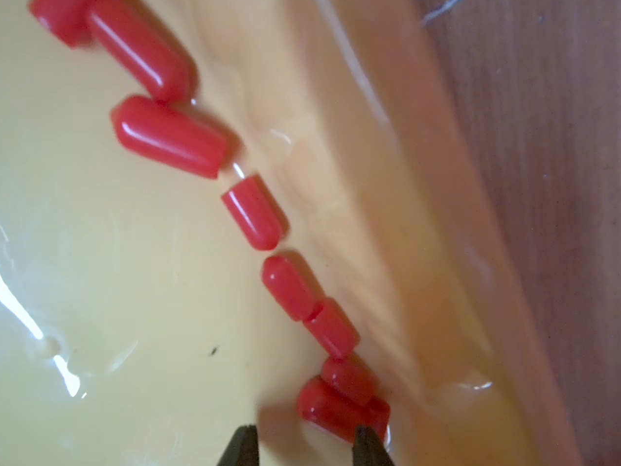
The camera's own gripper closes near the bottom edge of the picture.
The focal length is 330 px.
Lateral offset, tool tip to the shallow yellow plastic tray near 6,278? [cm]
left 7.7 centimeters

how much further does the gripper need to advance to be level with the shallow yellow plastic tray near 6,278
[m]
~0.008 meters

